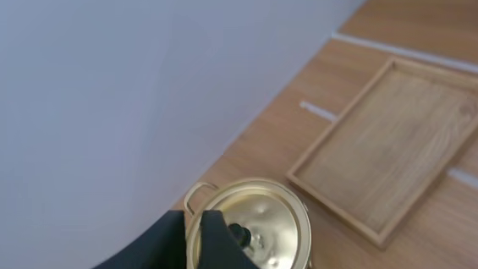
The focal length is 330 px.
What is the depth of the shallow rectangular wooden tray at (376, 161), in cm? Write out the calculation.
Real span ≈ 16.1 cm
Edge pixels: (353, 100), (442, 172)
Apparent span = sqrt((442 - 353)^2 + (172 - 100)^2) = 114 px
Depth = focal length * real span / apparent span = 330 * 16.1 / 114 = 46.6 cm
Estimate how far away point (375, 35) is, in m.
0.593
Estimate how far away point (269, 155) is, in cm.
55.0
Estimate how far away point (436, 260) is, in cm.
36.1
